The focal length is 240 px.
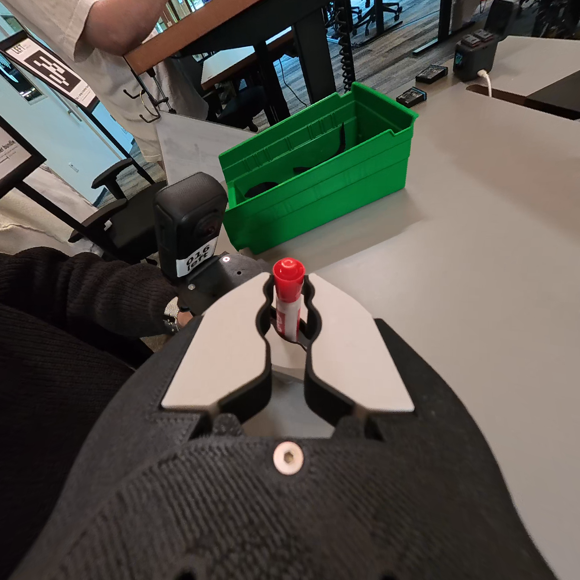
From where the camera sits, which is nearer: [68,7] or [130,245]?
[68,7]

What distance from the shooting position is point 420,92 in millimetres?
503

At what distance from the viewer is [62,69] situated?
1120 mm

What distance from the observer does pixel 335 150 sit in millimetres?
496

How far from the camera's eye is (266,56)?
4.256 ft

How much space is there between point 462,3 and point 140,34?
3.086 metres

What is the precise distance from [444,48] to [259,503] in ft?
11.449

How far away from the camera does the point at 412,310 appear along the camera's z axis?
268mm

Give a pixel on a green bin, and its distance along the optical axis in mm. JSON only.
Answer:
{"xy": [314, 201], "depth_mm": 359}

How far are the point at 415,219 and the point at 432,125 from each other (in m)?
0.247

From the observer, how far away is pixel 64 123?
3.515 m

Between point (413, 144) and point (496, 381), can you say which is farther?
point (413, 144)

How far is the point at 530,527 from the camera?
0.158 metres

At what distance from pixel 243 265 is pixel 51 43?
3.057 ft

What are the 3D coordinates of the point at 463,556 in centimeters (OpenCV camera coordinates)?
(2.8, 4.3, 3.9)

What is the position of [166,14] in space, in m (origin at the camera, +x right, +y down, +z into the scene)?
(-1.413, -3.149, 2.786)

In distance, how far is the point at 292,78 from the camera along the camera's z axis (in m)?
3.304

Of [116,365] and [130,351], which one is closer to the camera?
[116,365]
